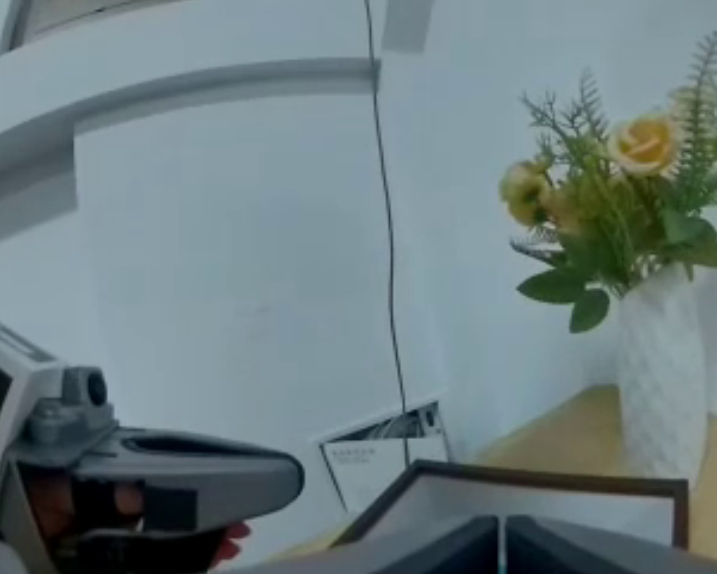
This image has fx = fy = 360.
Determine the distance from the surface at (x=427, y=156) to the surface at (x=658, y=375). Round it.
About 75cm, straight-line.
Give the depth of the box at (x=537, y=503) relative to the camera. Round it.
The depth is 18cm.
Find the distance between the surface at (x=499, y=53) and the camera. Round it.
About 52cm from the camera.
